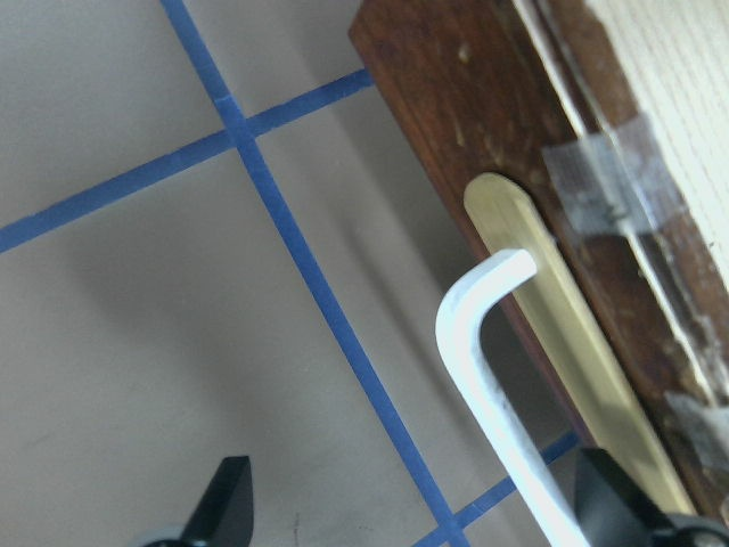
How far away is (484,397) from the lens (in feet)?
0.444

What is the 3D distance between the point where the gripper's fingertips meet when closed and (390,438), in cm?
12.7

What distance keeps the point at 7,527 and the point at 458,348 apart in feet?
0.756

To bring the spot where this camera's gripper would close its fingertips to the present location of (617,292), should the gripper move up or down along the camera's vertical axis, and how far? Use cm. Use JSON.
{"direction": "up", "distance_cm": 5.4}

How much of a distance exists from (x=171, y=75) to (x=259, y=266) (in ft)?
0.330

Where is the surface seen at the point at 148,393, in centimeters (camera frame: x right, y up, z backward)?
(-10.4, -5.6, -25.1)

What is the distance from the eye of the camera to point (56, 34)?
0.241 meters

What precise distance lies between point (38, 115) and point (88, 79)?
0.091 feet

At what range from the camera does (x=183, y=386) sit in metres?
0.255

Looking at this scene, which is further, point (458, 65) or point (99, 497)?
point (99, 497)

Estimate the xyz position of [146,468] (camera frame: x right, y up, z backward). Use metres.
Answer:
(-0.105, -0.092, -0.251)

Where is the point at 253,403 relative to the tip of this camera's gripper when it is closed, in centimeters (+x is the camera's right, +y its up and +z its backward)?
(-6.9, -0.7, -10.4)

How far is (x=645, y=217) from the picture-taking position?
0.330 feet

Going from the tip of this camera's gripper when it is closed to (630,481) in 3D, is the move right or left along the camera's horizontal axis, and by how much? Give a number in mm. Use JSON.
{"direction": "right", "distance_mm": 50}

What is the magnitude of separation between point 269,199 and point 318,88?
6.4cm

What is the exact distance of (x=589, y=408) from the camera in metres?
0.152

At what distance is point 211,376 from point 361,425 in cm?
8.2

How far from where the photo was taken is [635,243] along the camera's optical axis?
0.103m

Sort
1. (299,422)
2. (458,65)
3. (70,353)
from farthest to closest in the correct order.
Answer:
(299,422)
(70,353)
(458,65)

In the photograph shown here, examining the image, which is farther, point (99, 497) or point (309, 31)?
point (309, 31)

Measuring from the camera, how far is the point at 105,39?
246mm

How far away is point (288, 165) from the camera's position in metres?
0.269

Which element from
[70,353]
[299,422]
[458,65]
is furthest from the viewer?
[299,422]

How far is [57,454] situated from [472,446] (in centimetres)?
20.9

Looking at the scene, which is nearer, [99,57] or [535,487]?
[535,487]

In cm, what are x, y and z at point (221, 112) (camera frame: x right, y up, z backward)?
(-7.2, 8.1, -26.0)

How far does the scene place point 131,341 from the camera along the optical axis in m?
0.249
